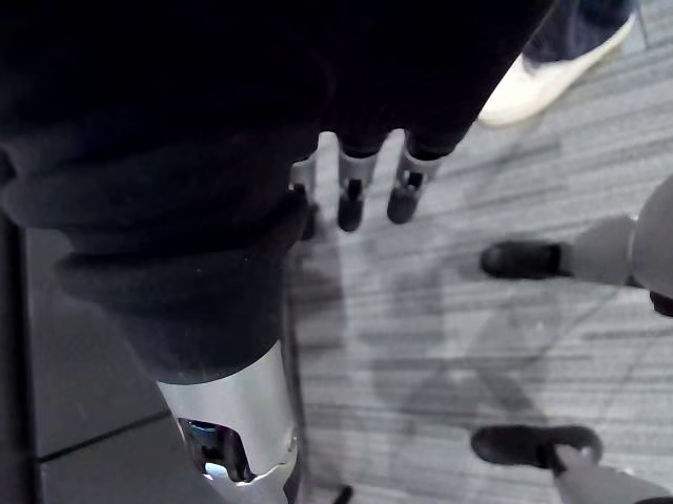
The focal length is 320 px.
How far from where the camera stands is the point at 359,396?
655 mm

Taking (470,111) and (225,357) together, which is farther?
(470,111)

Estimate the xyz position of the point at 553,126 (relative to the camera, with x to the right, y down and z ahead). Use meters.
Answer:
(0.371, -0.225, 0.522)

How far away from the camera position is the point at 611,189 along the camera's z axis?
1.610 ft

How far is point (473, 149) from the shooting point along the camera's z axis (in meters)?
0.568

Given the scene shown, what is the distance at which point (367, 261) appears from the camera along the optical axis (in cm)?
64.9

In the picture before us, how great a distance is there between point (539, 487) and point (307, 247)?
0.600m

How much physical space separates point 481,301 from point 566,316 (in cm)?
12.4

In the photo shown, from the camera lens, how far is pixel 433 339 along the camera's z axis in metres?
0.589

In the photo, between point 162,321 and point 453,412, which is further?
point 453,412

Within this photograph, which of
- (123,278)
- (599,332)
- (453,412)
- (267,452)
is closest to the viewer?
(123,278)

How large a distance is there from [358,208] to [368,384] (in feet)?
1.800

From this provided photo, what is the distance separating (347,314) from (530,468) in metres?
0.403

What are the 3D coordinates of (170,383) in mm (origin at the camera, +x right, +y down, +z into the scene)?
(-34, 27, 69)

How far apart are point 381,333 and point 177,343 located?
0.600 m

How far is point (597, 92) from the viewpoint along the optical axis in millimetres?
500

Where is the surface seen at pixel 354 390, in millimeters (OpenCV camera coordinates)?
(55, 267, 660)

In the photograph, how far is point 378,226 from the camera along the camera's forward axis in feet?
2.098

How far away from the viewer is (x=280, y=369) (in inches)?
3.31

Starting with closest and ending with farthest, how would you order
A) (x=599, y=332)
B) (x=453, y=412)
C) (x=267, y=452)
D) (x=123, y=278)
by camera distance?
(x=123, y=278), (x=267, y=452), (x=599, y=332), (x=453, y=412)

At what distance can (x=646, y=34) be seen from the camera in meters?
0.471

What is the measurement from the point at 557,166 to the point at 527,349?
0.304 m

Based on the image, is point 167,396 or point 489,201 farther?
point 489,201
